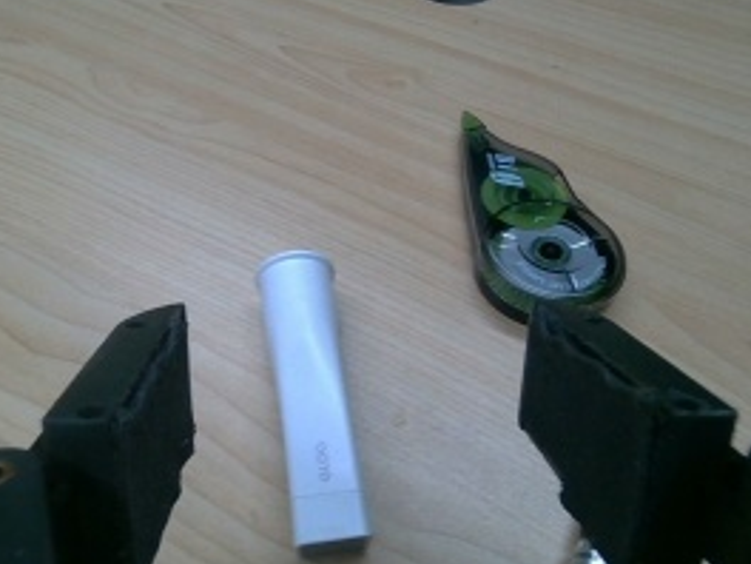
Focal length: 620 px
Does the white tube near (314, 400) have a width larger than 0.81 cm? yes
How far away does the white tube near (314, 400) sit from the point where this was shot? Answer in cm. 17.3 cm
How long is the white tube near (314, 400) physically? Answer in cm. 8.8 cm
